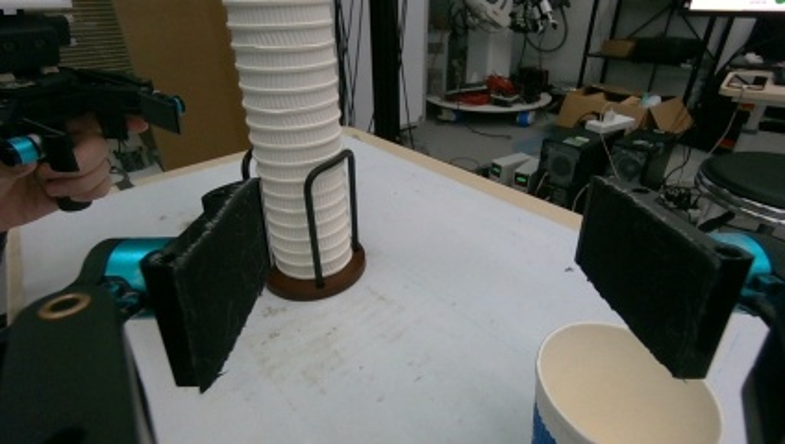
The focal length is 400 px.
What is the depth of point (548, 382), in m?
0.212
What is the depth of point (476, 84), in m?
3.134
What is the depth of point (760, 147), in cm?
139.7
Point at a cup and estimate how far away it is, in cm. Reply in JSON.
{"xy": [632, 409], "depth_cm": 21.1}
